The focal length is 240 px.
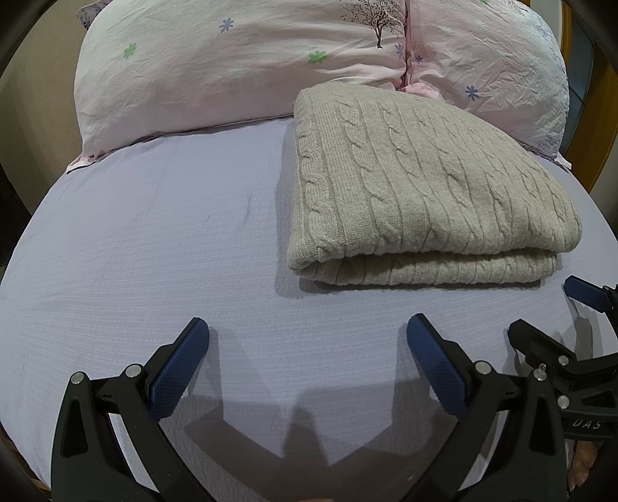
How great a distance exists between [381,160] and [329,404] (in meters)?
0.136

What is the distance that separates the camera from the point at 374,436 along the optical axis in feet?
0.274

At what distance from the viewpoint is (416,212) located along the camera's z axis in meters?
0.108

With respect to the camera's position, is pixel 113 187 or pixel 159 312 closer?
pixel 159 312

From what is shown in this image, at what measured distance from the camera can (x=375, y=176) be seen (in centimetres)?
12.1

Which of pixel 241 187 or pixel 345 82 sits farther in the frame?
pixel 345 82

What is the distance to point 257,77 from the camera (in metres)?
0.227

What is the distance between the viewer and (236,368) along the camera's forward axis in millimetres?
107

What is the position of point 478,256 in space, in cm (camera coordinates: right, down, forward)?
(10.9, 0.4, 12.4)

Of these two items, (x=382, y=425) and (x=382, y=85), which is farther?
(x=382, y=85)

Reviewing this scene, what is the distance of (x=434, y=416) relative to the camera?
8.6 centimetres

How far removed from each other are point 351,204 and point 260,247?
2.83 inches

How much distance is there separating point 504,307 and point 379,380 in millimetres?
106

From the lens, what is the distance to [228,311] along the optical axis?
0.419ft

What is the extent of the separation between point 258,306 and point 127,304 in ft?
0.329

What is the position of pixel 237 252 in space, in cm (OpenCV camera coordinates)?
(-4.9, 0.1, 15.5)

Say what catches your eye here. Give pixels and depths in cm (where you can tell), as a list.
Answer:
- beige cable-knit sweater (421, 185)
- lilac bed sheet (155, 251): 15.6 cm

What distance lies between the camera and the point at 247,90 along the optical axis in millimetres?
238
